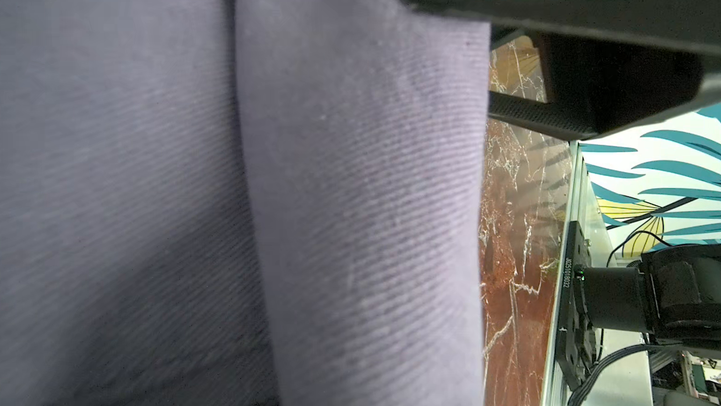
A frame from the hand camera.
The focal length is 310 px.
Q: Estimate the sideways and vertical offset of the fabric @ <72, 7> from the gripper's line of sight. Measure in inches. No need to be exact.
A: 2 in left, then 3 in up.
